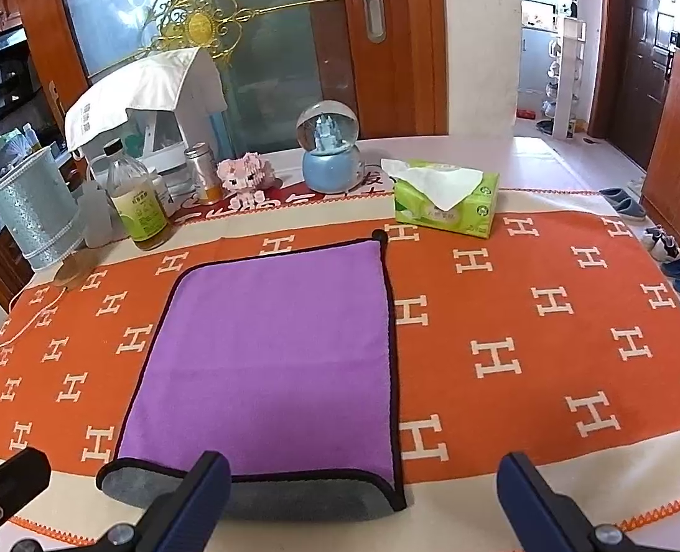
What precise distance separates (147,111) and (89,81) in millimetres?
319

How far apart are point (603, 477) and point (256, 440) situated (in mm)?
318

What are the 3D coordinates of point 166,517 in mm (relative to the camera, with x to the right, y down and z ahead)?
(-46, 59, 75)

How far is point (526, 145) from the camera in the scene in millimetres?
731

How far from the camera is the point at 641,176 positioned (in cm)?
208.1

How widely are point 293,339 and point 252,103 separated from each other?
64.9cm

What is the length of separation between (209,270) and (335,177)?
0.24 meters

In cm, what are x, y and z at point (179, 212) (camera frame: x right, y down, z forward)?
(-30.7, -13.1, 68.5)

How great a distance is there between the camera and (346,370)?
1.185 feet

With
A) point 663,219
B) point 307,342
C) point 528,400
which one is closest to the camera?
point 528,400

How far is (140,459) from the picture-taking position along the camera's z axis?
0.983ft

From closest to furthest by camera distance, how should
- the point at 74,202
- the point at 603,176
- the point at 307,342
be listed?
the point at 307,342 < the point at 74,202 < the point at 603,176

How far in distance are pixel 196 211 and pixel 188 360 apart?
0.36 metres

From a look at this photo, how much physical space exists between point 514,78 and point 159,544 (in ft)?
2.96

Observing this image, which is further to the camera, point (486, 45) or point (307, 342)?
point (486, 45)

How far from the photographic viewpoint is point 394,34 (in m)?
0.66

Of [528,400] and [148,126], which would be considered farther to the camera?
[148,126]

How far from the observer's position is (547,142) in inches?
98.24

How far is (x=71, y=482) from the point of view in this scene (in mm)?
301

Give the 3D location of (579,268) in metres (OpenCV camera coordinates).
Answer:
(0.309, -0.022, 0.427)

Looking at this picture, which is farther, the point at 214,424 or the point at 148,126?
the point at 148,126

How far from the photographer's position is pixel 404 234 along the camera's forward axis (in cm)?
51.7

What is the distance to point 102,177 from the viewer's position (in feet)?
2.15
